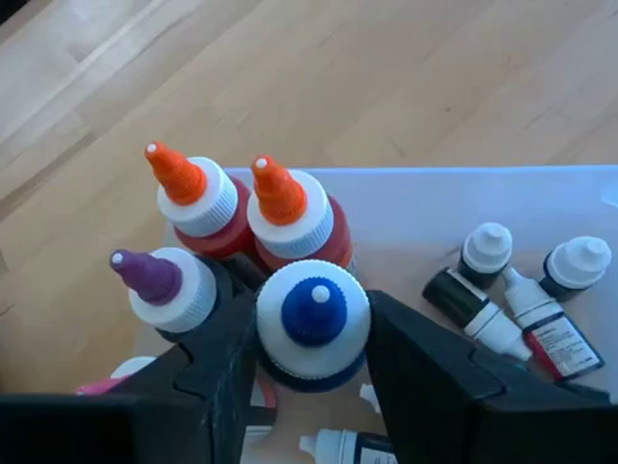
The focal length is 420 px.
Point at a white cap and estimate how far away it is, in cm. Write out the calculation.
Position in the image: (580, 259)
Edge pixels: (569, 241), (590, 283)
Span in pixels = sqrt((590 - 569)^2 + (283 - 241)^2) = 47 px
Actual span: about 1.8 cm
Distance from the camera = focal length * actual span / span in pixels = 420 * 1.8 / 47 = 16.1 cm
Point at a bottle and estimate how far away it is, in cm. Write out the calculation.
Position in the image: (568, 356)
Edge pixels: (526, 340), (563, 311)
Span in pixels = sqrt((563 - 526)^2 + (340 - 311)^2) = 47 px
Actual span: about 1.8 cm
Distance from the camera = focal length * actual span / span in pixels = 420 * 1.8 / 47 = 16.1 cm
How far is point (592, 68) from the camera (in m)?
0.224
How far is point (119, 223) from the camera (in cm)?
28.6
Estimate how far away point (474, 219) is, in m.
0.212
